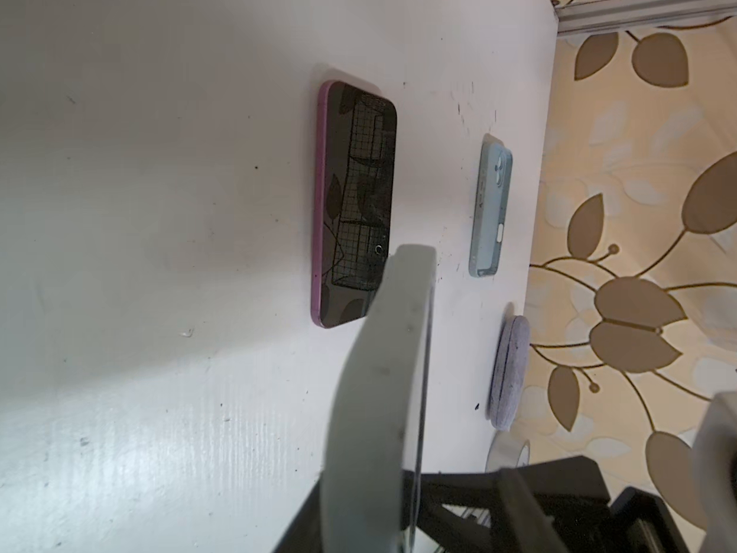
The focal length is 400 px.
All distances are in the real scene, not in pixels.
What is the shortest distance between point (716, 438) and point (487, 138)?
405 millimetres

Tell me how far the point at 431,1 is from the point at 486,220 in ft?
0.755

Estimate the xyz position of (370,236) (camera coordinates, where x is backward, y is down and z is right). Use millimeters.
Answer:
(-290, -27, 4)

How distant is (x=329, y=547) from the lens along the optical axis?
0.183 feet

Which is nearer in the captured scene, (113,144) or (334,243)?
(113,144)

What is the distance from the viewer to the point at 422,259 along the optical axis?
94 mm

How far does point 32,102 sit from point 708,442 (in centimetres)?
23.5

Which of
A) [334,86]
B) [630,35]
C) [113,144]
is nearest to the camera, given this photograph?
[113,144]

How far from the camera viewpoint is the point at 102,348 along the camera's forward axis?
177 millimetres

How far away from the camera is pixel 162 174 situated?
0.599 ft

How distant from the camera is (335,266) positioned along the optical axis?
0.267 m

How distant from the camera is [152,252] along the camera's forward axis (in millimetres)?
184

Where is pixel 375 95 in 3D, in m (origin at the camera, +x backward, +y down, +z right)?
(-0.269, -0.116, 0.006)

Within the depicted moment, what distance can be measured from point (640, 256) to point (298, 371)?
0.610 meters

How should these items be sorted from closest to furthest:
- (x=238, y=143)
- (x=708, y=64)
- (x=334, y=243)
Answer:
(x=238, y=143) → (x=334, y=243) → (x=708, y=64)

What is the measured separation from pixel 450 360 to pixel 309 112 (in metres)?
0.304

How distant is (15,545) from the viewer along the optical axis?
0.167 meters

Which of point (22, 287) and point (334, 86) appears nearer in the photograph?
point (22, 287)

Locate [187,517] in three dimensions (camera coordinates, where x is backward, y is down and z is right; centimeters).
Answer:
(-21.9, 11.5, -9.0)

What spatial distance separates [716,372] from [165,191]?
0.746 m

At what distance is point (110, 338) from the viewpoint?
17.8 cm

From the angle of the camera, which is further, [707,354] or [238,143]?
[707,354]

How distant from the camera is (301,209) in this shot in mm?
247
